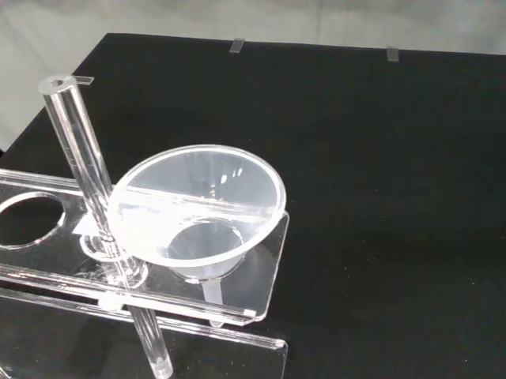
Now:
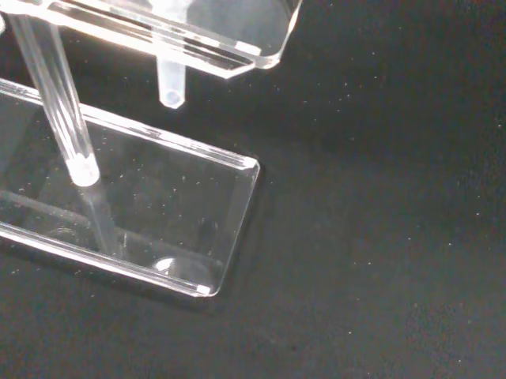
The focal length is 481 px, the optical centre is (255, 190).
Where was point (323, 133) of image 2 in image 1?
[333, 310]
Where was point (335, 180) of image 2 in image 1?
[347, 348]
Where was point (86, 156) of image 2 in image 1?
[164, 359]
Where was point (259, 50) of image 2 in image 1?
[255, 312]
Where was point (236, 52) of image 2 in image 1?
[244, 315]
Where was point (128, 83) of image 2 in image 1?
hidden
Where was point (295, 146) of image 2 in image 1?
[312, 324]
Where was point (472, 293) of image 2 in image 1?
out of view
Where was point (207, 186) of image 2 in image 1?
[250, 367]
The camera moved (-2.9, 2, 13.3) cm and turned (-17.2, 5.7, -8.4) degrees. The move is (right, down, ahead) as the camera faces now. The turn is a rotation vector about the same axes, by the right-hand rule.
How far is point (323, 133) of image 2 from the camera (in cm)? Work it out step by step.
In image 1: (333, 310)
Lens distortion: small
With the camera's turn undone = (333, 310) rotated by (17.2, -5.7, 8.4) degrees = (276, 169)
Shift in x = 276 - 323 = -47 px
Pixels from centre = 276 - 255 = 21 px
Depth = (focal length · move right - pixels from centre · move ahead) / shift = (481 · (-2.9) - 21 · 13.3) / (-47) = (-1394.9 - 279.3) / (-47) = -1674.2 / (-47) = 35.6 cm
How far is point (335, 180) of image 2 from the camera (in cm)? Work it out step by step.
In image 1: (347, 348)
Lens distortion: small
With the camera's turn undone = (347, 348) rotated by (17.2, -5.7, 8.4) degrees = (282, 205)
Shift in x = 282 - 335 = -53 px
Pixels from centre = 282 - 255 = 27 px
Depth = (focal length · move right - pixels from centre · move ahead) / shift = (481 · (-2.9) - 27 · 13.3) / (-53) = (-1394.9 - 359.1) / (-53) = -1754 / (-53) = 33.1 cm
